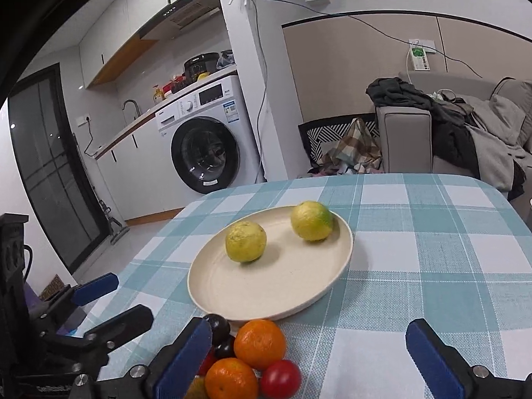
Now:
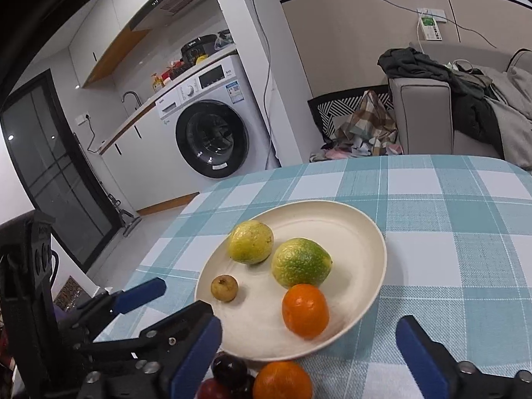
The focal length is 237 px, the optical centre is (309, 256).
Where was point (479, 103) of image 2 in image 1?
[458, 130]
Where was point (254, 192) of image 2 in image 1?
[244, 201]
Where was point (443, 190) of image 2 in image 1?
[410, 201]
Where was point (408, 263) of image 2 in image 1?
[373, 254]
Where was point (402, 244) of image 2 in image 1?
[369, 241]
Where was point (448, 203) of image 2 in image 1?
[413, 210]
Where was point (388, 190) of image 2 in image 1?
[361, 201]
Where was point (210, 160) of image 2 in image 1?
[201, 176]
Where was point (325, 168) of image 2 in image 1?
[308, 183]
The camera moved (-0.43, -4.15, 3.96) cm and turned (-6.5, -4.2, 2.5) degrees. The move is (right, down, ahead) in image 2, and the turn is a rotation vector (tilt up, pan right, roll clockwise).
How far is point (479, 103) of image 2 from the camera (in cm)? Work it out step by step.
Match in image 1: (458, 130)
Lens distortion: too large to triangulate
Depth ≈ 53.2 cm
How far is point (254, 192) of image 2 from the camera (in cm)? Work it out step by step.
Match in image 1: (244, 201)
Lens distortion: small
With the camera's turn undone = (244, 201) rotated by (6.5, 4.2, -2.5) degrees = (258, 176)
Parallax in y = 176 - 192 = -16 px
Pixels from centre = 176 - 256 = -80 px
Depth = (focal length × move down - pixels from centre × move ahead) / parallax = (237 × (-4.15) - (-80) × 3.96) / (-16) = (-983.55 - (-316.8)) / (-16) = -666.75 / (-16) = 41.7 cm
